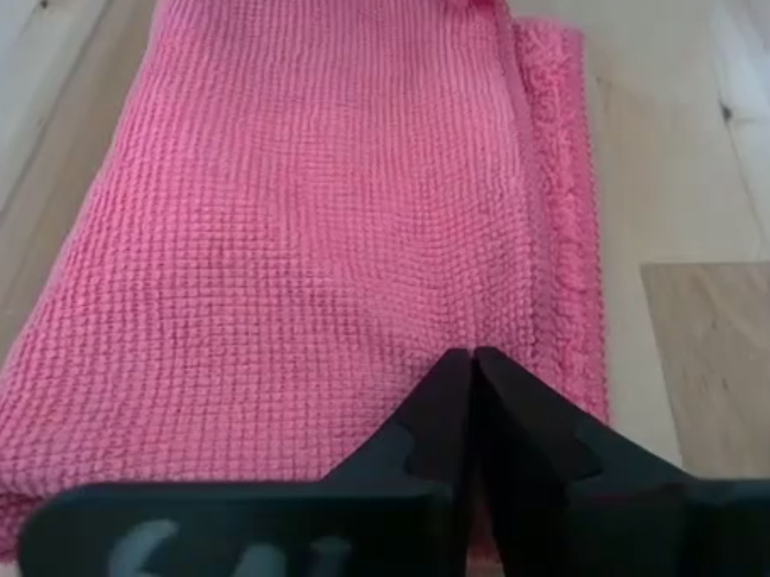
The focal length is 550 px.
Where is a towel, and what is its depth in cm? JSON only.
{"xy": [334, 229], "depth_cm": 11.7}
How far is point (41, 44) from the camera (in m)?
0.184
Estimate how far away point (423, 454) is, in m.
0.064
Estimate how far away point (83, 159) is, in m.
0.156
